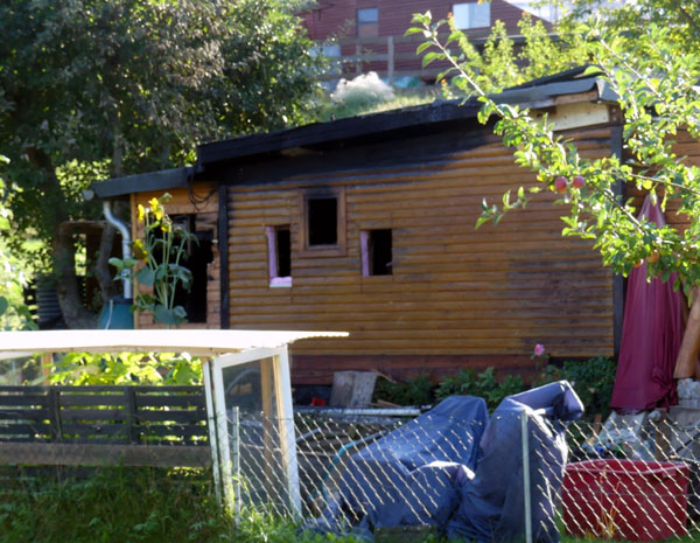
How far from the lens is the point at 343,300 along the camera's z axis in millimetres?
13227

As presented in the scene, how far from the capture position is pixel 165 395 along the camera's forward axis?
650 cm

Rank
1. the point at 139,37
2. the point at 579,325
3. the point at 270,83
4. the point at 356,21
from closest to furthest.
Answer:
the point at 579,325 → the point at 139,37 → the point at 270,83 → the point at 356,21

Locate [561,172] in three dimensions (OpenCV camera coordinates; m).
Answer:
(1.38, -0.65, 5.86)

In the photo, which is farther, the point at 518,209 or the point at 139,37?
the point at 139,37

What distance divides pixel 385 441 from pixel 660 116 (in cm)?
354

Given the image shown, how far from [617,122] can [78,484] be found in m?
8.10

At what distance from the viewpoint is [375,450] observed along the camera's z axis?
762 centimetres

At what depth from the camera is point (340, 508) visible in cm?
692

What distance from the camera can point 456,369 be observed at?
12.5 m

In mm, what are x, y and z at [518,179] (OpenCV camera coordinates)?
(2258, -1234, 12062)

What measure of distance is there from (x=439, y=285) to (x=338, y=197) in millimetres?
1998

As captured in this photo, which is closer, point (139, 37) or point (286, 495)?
point (286, 495)

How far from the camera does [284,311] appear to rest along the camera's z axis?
1362cm

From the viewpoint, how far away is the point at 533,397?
276 inches

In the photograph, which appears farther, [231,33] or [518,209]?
[231,33]

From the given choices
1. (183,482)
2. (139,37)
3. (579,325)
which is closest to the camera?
(183,482)

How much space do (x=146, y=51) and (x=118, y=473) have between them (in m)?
14.5

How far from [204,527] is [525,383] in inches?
265

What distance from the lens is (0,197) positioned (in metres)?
18.3

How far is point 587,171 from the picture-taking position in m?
5.86

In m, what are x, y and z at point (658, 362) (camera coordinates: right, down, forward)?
(3.60, 1.06, 10.51)

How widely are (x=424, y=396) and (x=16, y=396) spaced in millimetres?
6645
